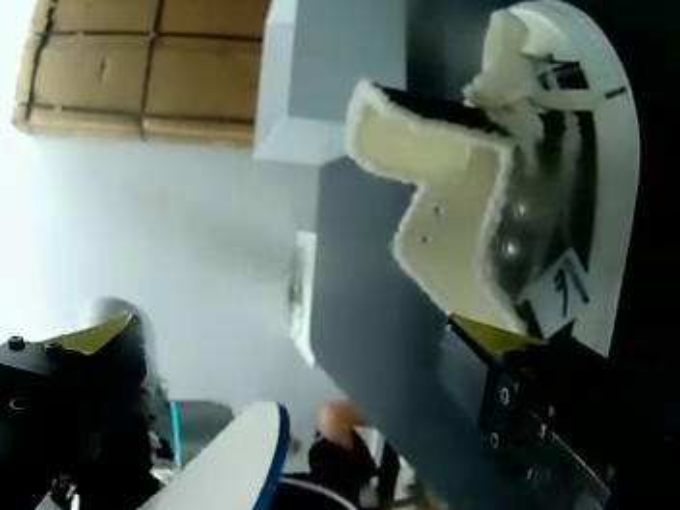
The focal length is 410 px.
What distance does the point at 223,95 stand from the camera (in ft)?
4.60

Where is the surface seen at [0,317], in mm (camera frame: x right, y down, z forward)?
(-1417, 351, 1302)

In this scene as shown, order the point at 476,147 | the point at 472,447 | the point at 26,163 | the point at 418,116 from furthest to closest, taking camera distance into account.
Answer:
the point at 26,163 > the point at 472,447 > the point at 476,147 > the point at 418,116

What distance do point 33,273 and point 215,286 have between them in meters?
0.79

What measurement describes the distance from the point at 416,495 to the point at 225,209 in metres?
1.48

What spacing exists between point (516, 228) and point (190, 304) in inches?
61.46

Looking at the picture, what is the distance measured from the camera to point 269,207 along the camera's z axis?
1.61 metres

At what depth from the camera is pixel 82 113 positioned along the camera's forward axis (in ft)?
4.18

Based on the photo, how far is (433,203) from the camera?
231 mm

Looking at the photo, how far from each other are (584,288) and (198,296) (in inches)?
61.24

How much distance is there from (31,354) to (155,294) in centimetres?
159.3

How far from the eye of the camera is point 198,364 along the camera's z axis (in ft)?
5.25

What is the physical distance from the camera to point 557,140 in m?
0.17

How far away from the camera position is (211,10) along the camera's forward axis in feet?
4.45

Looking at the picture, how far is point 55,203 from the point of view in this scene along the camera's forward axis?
135.6cm

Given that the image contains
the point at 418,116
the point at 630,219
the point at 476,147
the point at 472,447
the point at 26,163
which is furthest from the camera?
the point at 26,163

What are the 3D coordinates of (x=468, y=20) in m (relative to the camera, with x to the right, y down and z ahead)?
(0.126, -0.210, 0.322)

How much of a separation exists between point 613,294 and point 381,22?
0.40 meters

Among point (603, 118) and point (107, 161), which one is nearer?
point (603, 118)

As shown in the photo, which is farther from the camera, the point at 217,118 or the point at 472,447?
the point at 217,118

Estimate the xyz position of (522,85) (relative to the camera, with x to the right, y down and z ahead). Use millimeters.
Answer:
(90, -76, 170)

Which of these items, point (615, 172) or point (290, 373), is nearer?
point (615, 172)

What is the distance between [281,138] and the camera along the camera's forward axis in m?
0.53
